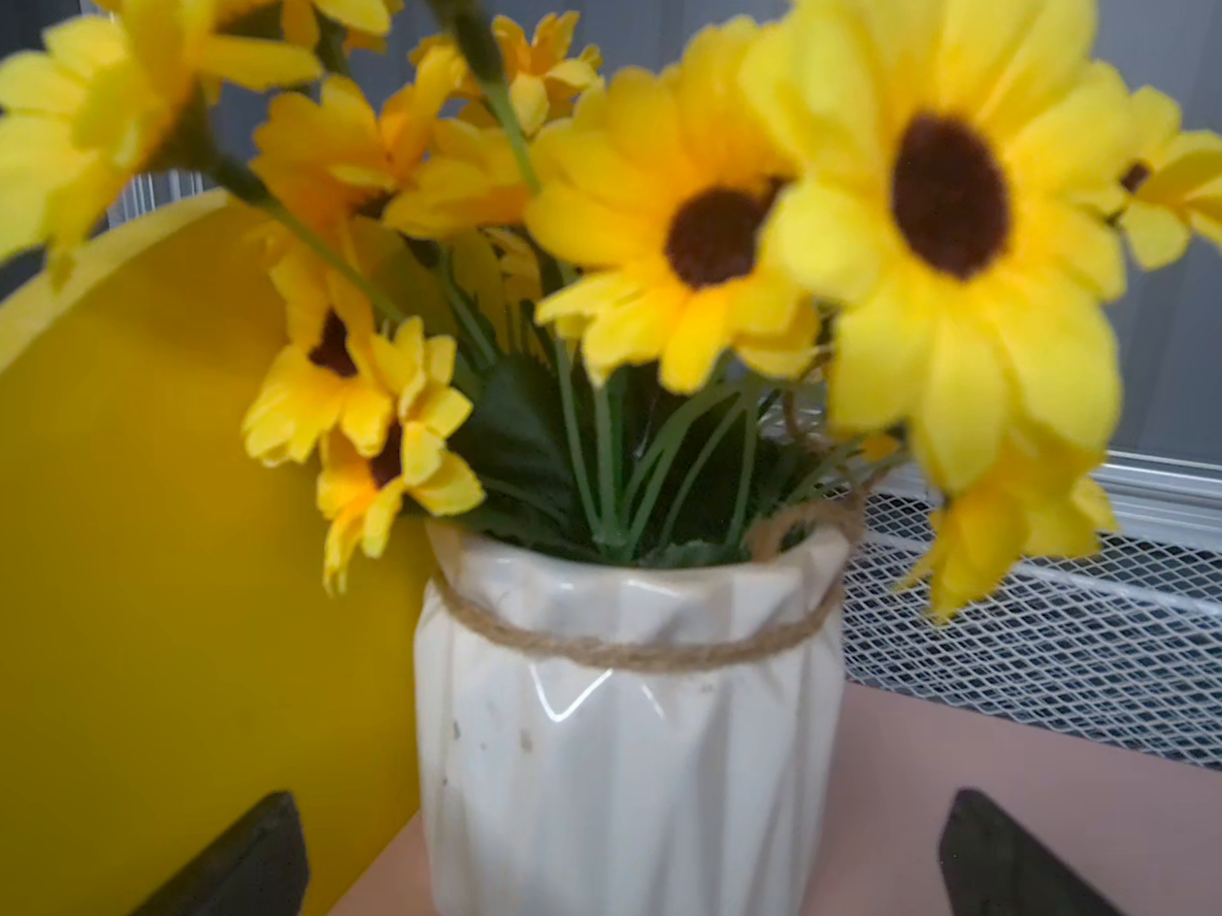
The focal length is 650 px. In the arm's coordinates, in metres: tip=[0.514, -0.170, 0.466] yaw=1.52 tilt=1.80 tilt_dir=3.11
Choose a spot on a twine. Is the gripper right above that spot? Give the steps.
Twine: pixel (626, 652)
Where the gripper would land: (621, 821)
Error right in the image ≈ -0.001 m
Error up in the image ≈ 0.007 m
Image right, in the arm's axes = (cos(yaw), sin(yaw)) = (cos(1.52), sin(1.52)) = (0.051, 0.999)
Image up, in the arm's axes = (-sin(yaw), cos(yaw)) = (-0.999, 0.051)
Move = error right · image right + error up · image up = -0.001 · (0.051, 0.999) + 0.007 · (-0.999, 0.051) = (-0.007, -0.001) m
Goal = tip + move = (0.514, -0.170) + (-0.007, -0.001) = (0.507, -0.171) m
Length of the move = √((-0.007)² + (-0.001)²) = 0.007 m
Lined up (within 0.02 m)? 0.007 < 0.02, so yes
